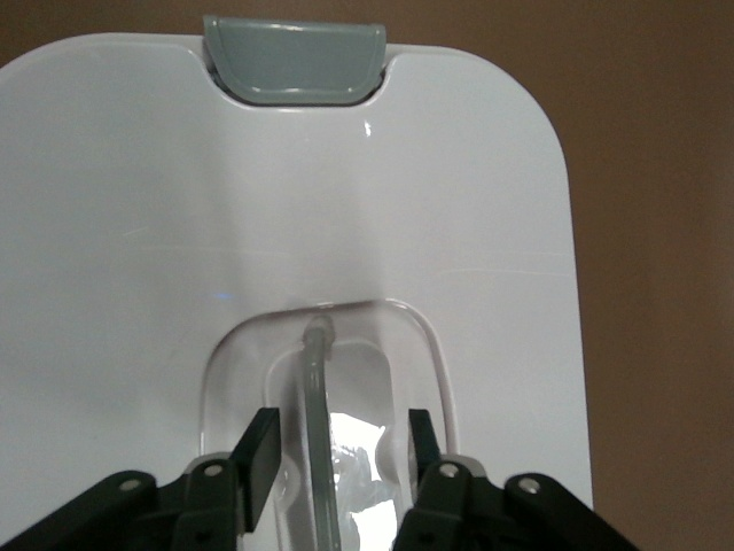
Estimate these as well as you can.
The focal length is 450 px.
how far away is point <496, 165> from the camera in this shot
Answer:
18.4 cm
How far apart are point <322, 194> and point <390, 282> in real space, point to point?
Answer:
4.2 cm
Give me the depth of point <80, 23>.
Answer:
27.3 cm
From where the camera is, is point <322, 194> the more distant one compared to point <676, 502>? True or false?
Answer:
false
